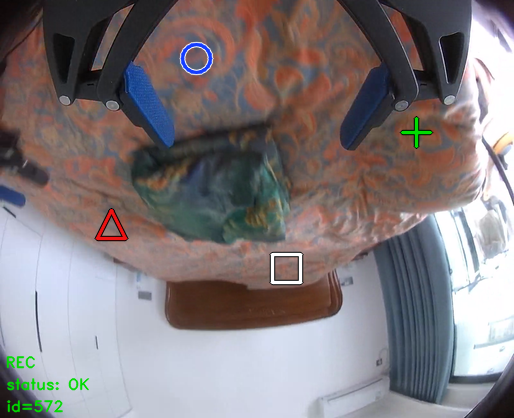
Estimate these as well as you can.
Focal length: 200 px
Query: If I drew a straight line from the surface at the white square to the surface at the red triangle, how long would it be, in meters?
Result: 1.178 meters
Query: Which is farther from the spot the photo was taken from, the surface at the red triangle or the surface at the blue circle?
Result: the surface at the red triangle
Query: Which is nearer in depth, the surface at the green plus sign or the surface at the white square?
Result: the surface at the green plus sign
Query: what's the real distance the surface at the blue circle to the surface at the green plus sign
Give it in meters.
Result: 0.361 meters
